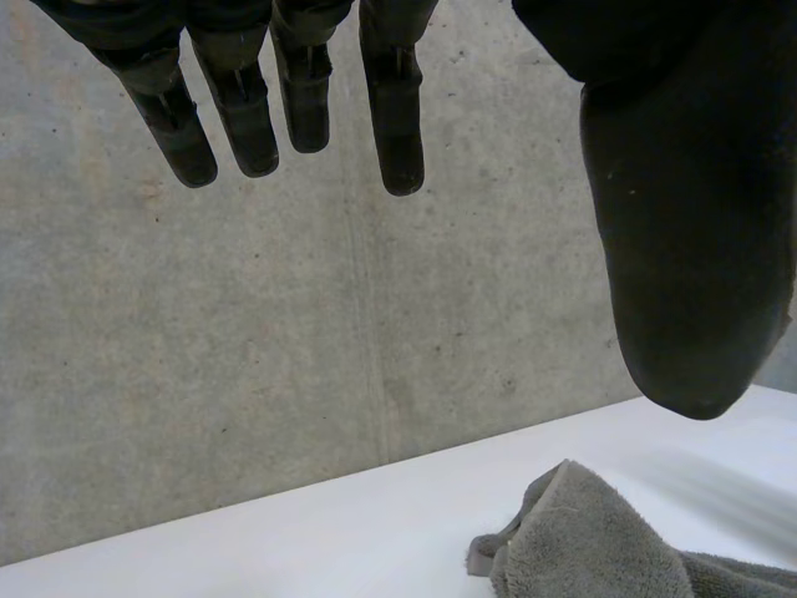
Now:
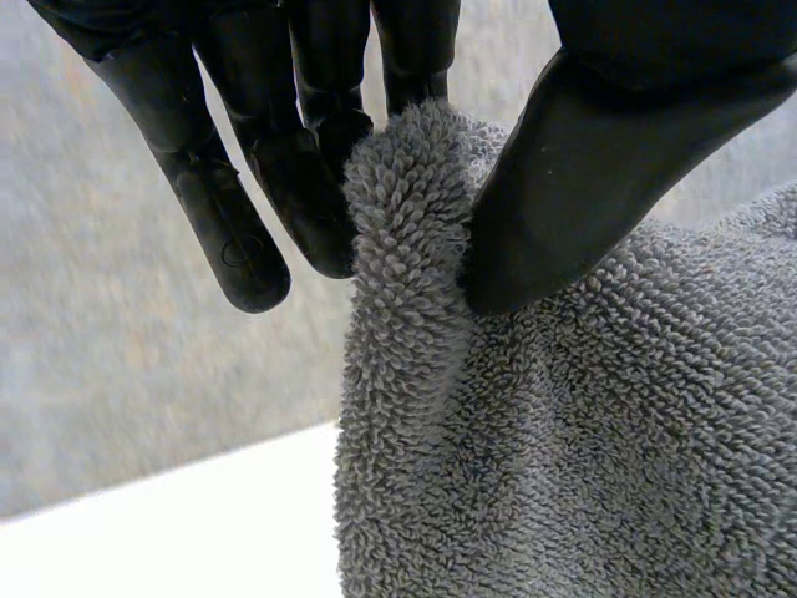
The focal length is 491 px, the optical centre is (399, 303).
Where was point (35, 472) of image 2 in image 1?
[27, 521]
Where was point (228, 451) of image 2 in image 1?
[211, 508]
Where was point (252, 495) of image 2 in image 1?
[223, 556]
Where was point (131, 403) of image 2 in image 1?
[121, 458]
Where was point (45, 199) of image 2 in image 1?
[57, 270]
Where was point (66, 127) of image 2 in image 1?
[80, 207]
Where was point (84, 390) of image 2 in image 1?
[78, 445]
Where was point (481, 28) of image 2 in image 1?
[471, 110]
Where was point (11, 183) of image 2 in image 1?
[29, 256]
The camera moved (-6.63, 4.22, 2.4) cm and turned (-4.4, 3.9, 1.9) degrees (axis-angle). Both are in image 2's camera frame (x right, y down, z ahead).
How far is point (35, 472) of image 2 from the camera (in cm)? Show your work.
Match in image 1: (27, 521)
Lens distortion: small
Without the rotation = (27, 521) rotated by (4.4, -3.9, -1.9) degrees = (-8, 501)
Parallax in x = -8 − 35 = -43 px
Pixels from centre = -8 − 399 = -407 px
Depth = (focal length × move right − pixels from centre × move ahead) / parallax = (491 × (-6.63) − (-407) × 2.4) / (-43) = (-3255.33 − (-976.8)) / (-43) = -2278.53 / (-43) = 53.0 cm
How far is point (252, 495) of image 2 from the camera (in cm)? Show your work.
Match in image 1: (223, 556)
Lens distortion: small
Without the rotation = (223, 556) rotated by (4.4, -3.9, -1.9) degrees = (199, 522)
Parallax in x = 199 − 252 = -53 px
Pixels from centre = 199 − 399 = -200 px
Depth = (focal length × move right − pixels from centre × move ahead) / parallax = (491 × (-6.63) − (-200) × 2.4) / (-53) = (-3255.33 − (-480)) / (-53) = -2775.33 / (-53) = 52.4 cm
